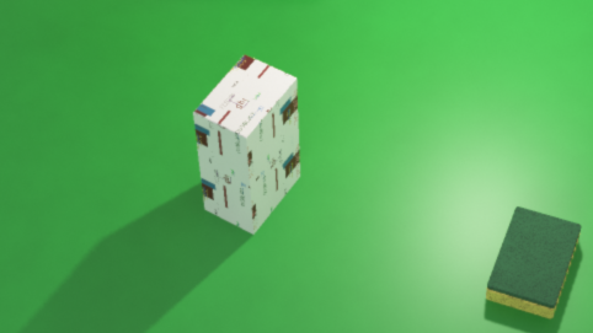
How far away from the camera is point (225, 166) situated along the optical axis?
4.675 ft

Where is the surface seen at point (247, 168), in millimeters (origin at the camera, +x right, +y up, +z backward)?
(-46, -2, -1405)

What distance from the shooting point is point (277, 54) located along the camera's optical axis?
1.64 meters

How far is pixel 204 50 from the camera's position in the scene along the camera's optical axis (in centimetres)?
164.7

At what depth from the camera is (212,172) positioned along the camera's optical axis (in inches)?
57.01

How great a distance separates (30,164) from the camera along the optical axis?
1.55 metres

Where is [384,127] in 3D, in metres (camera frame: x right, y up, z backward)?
(0.093, 0.042, -1.572)

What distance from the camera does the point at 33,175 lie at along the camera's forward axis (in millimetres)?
1543

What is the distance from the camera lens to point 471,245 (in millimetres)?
1475

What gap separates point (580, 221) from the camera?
1.49m

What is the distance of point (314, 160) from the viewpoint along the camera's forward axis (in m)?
1.55

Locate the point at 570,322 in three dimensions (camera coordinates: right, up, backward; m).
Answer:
(0.260, -0.148, -1.417)
